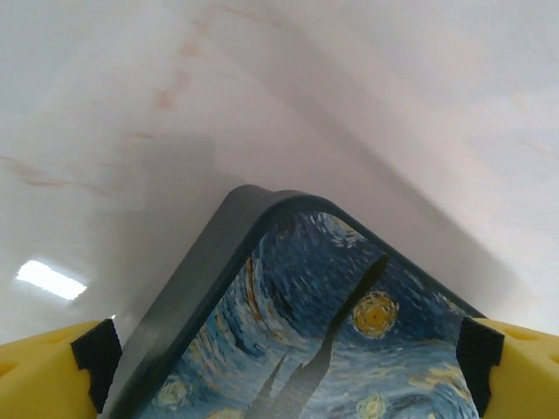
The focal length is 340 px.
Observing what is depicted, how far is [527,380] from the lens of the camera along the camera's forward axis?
0.068 m

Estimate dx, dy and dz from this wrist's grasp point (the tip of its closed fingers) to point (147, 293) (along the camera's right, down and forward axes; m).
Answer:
(-0.058, 0.002, 0.051)

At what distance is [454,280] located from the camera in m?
0.189

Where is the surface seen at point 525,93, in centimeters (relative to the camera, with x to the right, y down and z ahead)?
(13.4, -6.2, 18.6)

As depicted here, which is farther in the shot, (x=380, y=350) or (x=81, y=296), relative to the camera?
(x=81, y=296)

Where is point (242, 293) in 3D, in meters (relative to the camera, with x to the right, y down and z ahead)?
(-0.009, 0.021, 0.085)

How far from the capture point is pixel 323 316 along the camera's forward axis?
9.2 centimetres

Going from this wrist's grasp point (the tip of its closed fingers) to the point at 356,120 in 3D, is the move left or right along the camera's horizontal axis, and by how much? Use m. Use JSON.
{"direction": "right", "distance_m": 0.034}

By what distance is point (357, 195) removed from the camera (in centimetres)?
16.5

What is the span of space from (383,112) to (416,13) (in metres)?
0.049

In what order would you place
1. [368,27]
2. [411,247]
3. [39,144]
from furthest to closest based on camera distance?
[411,247], [368,27], [39,144]

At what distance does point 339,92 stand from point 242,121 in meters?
0.047

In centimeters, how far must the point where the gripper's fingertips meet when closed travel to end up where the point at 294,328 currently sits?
0.5

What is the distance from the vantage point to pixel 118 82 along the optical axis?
0.130 m

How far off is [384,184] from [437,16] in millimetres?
85

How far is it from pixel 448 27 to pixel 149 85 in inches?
5.67

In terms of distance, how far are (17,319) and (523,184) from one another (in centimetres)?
25.5

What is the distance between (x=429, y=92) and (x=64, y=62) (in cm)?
15.9

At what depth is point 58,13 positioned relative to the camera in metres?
0.122

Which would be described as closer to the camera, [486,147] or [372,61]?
[372,61]

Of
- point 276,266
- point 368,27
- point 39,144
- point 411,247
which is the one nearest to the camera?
point 276,266

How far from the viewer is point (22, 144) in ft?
0.408

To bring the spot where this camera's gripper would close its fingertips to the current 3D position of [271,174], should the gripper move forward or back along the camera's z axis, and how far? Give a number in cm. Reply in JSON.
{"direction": "forward", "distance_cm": 5.9}

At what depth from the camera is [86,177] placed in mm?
132

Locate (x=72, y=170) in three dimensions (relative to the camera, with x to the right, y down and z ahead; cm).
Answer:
(-8.0, -1.4, 13.0)

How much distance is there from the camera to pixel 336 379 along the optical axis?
0.096 metres

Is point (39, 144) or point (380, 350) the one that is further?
point (39, 144)
